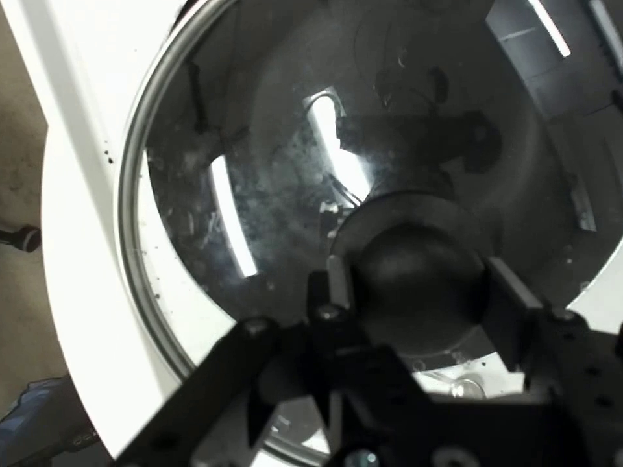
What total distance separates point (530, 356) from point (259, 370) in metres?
0.07

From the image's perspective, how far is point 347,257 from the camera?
6.74 inches

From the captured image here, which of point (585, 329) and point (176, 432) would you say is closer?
point (176, 432)

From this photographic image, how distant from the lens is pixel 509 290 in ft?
0.47

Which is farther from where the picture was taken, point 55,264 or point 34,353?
point 34,353

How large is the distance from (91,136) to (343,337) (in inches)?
13.25

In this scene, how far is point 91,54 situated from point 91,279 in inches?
7.52

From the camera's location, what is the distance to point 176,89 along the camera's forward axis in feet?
0.72

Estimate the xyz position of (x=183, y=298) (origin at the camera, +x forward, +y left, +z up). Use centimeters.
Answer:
(41.5, 11.1, -5.7)

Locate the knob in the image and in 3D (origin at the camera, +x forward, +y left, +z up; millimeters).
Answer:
[418, 292], at (156, -35, -20)

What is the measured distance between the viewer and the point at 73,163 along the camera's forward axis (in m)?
0.38

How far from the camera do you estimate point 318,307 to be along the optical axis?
13.0cm

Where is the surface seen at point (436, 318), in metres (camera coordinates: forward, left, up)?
(0.157, -0.042, -0.028)

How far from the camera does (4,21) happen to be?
3.789 ft

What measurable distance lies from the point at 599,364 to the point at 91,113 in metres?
0.38

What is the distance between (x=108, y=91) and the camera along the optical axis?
365 mm

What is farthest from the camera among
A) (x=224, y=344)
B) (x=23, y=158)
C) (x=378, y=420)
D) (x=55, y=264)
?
(x=23, y=158)

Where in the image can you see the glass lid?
(272, 130)

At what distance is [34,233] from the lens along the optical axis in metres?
1.36
